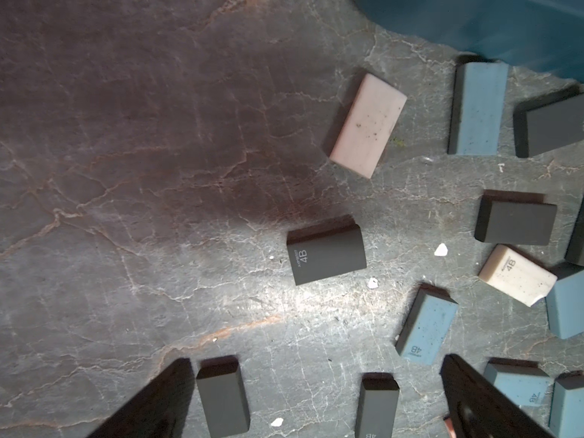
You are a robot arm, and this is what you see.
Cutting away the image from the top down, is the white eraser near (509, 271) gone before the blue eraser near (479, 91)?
No.

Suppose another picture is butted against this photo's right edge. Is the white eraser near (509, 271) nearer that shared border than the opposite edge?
Yes.

